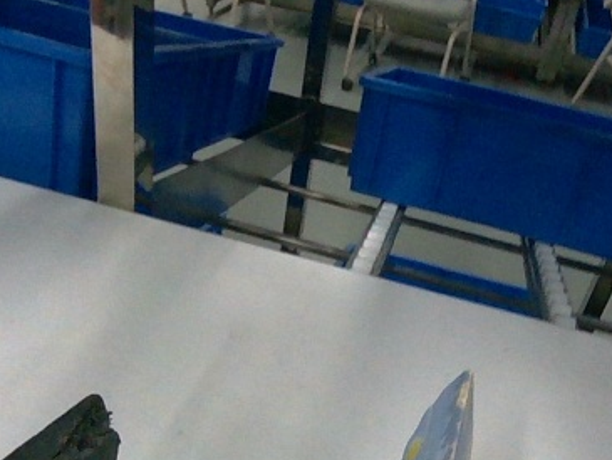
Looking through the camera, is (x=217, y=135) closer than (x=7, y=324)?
No

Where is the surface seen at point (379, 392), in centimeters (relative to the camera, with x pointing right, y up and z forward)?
(5.2, -11.5, 47.0)

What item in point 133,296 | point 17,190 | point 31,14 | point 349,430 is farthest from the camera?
point 31,14

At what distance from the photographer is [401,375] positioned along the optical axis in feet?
1.599

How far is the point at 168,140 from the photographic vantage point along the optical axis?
907 mm

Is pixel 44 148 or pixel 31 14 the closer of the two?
pixel 44 148

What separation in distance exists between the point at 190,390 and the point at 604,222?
0.713m

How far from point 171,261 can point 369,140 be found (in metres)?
0.490

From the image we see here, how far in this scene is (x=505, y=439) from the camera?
44.3 centimetres

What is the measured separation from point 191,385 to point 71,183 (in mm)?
345

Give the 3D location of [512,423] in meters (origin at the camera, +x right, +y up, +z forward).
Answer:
(0.144, -0.135, 0.456)

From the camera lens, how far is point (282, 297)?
0.547m

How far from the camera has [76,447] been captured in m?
0.088

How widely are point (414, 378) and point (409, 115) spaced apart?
54.8cm

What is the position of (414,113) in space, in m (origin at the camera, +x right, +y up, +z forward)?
(0.155, 0.164, 0.954)

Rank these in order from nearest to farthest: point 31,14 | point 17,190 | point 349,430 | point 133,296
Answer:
point 349,430 → point 133,296 → point 17,190 → point 31,14

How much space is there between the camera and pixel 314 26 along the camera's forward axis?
1230 mm

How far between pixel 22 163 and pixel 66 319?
28.8cm

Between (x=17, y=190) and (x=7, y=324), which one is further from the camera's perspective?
(x=17, y=190)

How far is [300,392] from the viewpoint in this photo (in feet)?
1.512

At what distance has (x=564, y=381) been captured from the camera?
19.64 inches

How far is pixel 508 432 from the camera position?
0.449 metres

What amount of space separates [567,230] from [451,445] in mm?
800
